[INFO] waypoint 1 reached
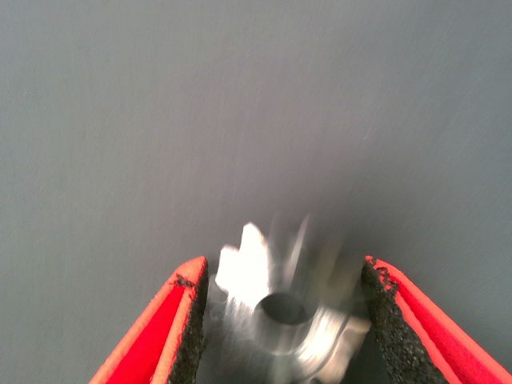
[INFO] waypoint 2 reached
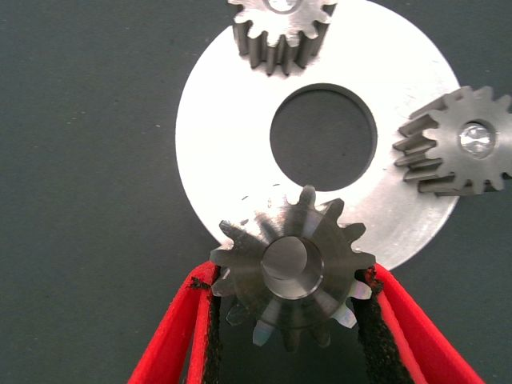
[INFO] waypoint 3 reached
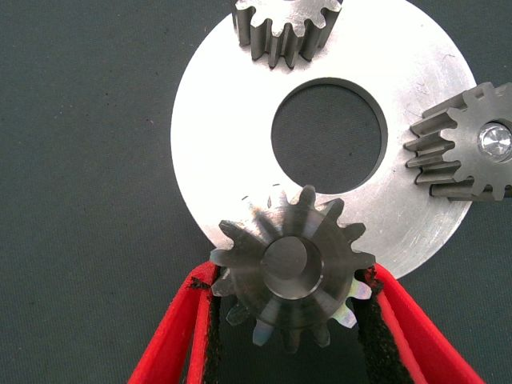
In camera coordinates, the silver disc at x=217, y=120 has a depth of 13.8 cm.
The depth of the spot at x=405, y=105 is 13.8 cm.
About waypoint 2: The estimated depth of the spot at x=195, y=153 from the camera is 14.8 cm.
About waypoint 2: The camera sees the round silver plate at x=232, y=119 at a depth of 14.8 cm.
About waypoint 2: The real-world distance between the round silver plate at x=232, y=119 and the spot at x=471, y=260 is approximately 14.1 cm.
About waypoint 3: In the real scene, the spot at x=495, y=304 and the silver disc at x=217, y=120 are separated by 15.9 cm, point to point.
